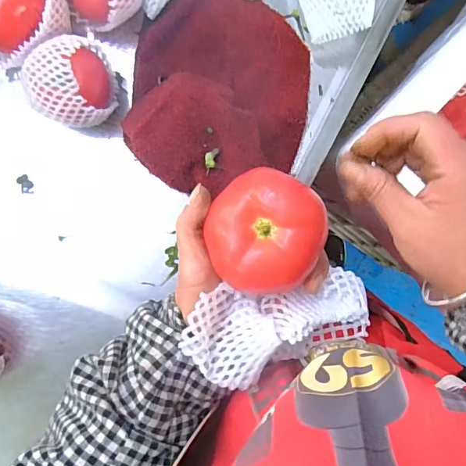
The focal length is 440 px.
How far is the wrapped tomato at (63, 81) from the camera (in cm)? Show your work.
Opposite edges: (21, 81), (117, 81)
Physical size ≈ 8.8 cm
Apparent size = 117 - 21 = 96 px
Depth = focal length · physical size / apparent size = 440 · 8.8 / 96 = 40.3 cm
